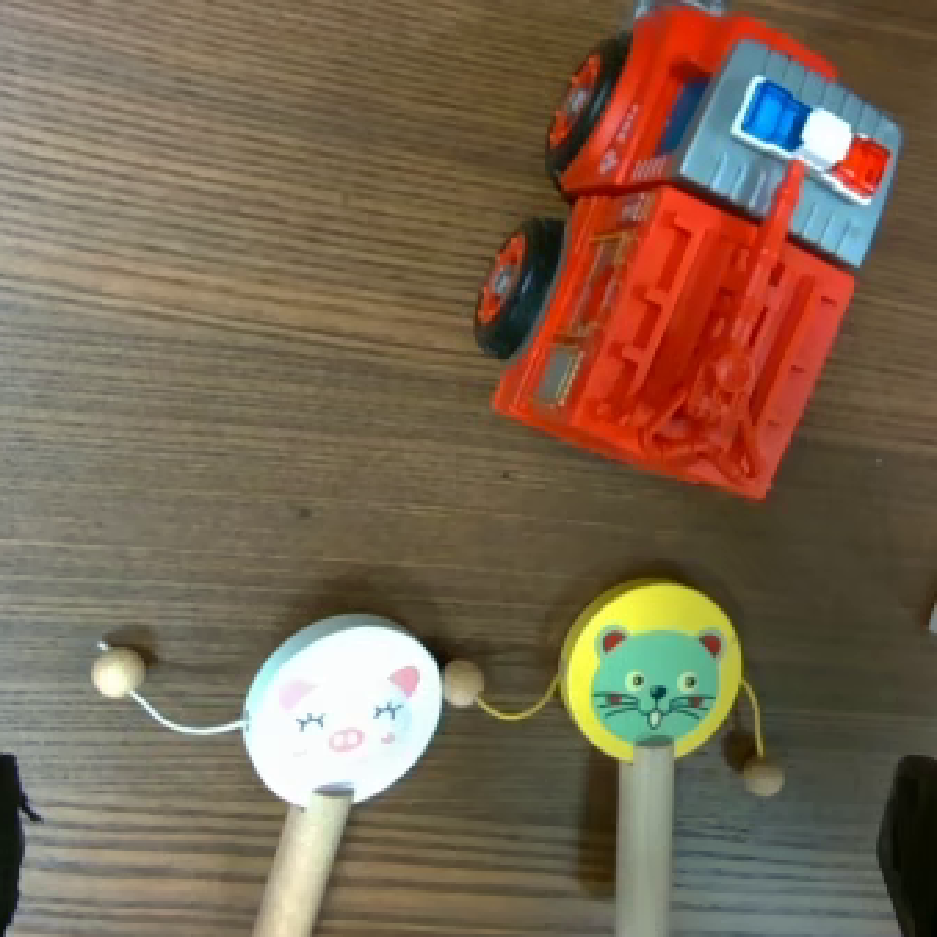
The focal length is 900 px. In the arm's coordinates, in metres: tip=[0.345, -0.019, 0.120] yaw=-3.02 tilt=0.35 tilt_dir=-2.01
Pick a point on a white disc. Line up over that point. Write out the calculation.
White disc: at (349, 686)
Spot straight below the gripper: (352, 531)
Gap right in the picture ~ -0.002 m
Gap up in the picture ~ -0.034 m
Picture right, in the arm's axes = (cos(yaw), sin(yaw)) = (cos(-3.02), sin(-3.02)) = (-0.993, -0.121)
Picture up, in the arm's axes = (-sin(yaw), cos(yaw)) = (0.121, -0.993)
Move = gap right * picture right + gap up * picture up = -0.002 * (-0.993, -0.121) + (-0.034) * (0.121, -0.993) = (-0.002, 0.034) m
Goal = tip + move = (0.345, -0.019) + (-0.002, 0.034) = (0.343, 0.015) m
Length of the move = sqrt((-0.002)**2 + 0.034**2) = 0.034 m
Lined up already (within 0.02 m)? 0.034 >= 0.02, so no
